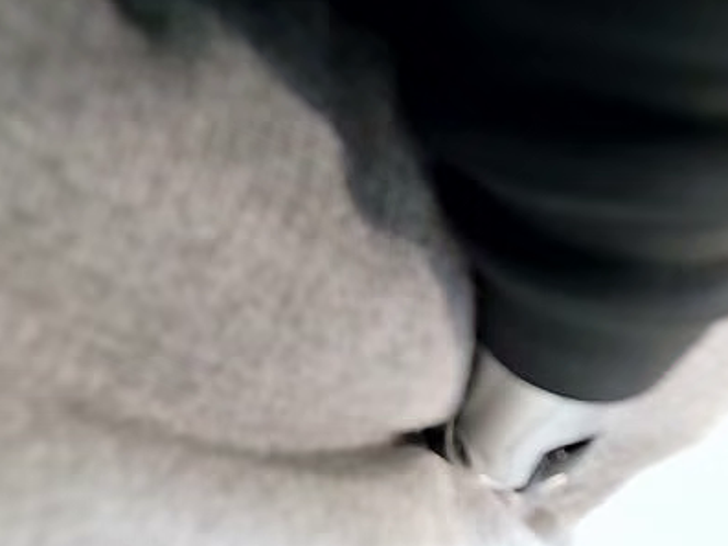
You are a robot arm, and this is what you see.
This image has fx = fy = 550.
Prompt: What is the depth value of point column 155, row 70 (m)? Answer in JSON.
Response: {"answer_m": 0.058}

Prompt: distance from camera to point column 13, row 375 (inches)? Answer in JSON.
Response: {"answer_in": 2.3}

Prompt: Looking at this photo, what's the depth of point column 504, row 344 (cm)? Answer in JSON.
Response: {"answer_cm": 7.5}

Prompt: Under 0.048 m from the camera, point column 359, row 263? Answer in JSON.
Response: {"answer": false}

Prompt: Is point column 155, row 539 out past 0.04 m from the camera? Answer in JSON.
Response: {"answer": true}

